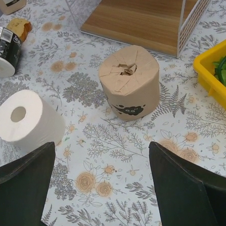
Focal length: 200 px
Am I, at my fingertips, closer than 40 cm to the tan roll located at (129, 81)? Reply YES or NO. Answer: YES
